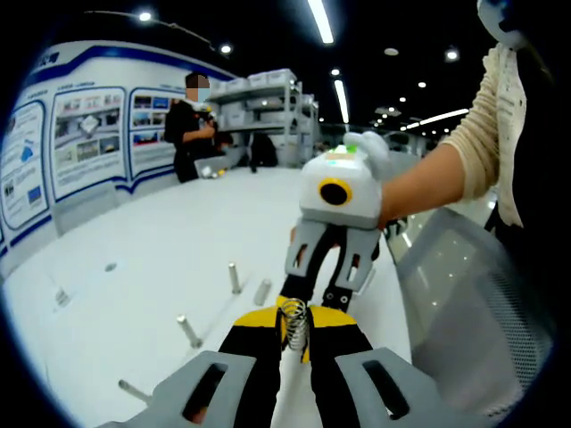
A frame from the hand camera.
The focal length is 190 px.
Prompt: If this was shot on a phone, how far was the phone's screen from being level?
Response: 69°

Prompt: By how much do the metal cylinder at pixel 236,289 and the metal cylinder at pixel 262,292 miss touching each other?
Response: 2.6 centimetres

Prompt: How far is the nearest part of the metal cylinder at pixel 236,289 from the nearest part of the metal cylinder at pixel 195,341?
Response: 10.4 centimetres

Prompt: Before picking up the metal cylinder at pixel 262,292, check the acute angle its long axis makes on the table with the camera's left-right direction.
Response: 74°

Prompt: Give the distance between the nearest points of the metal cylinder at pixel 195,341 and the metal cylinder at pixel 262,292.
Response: 10.2 centimetres

